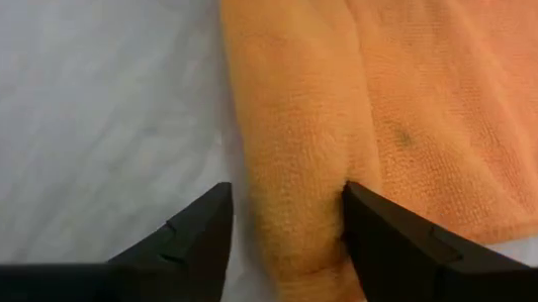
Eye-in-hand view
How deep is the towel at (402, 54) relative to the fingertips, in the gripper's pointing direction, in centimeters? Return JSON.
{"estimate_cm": 6.6}
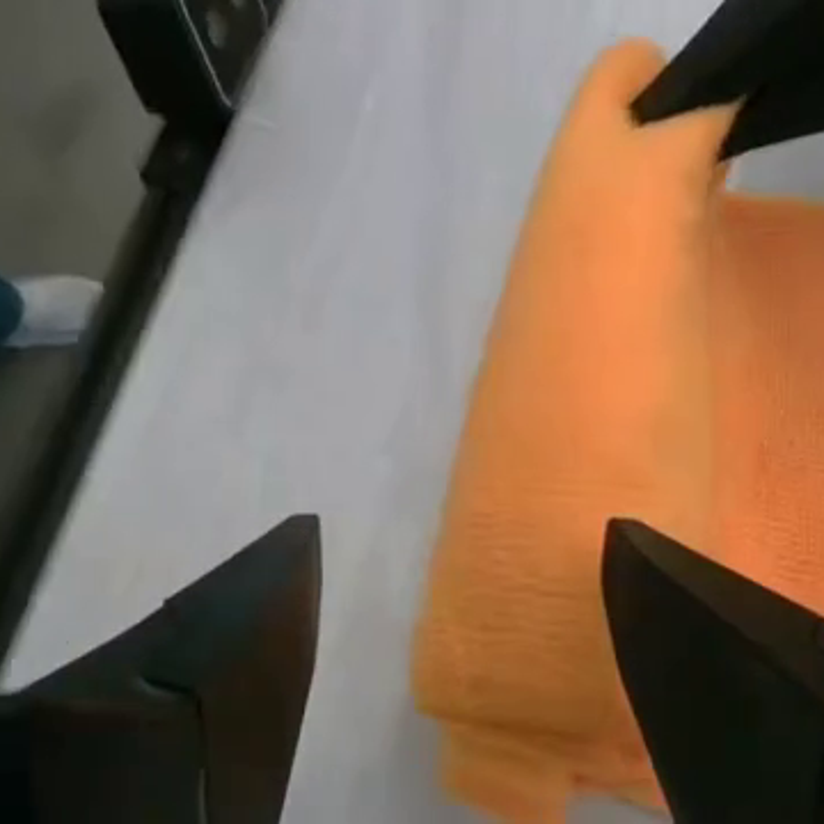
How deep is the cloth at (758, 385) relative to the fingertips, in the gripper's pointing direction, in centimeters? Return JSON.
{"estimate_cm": 7.8}
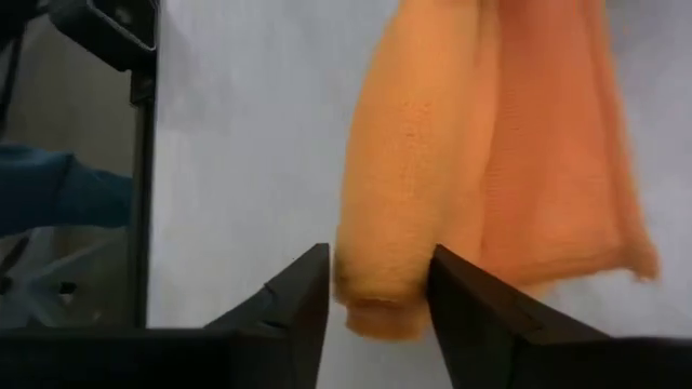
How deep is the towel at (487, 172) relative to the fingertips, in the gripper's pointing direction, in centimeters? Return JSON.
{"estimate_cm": 2.5}
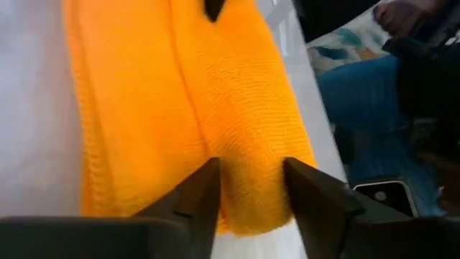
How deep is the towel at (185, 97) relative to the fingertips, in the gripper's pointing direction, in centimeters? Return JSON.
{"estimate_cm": 1.8}
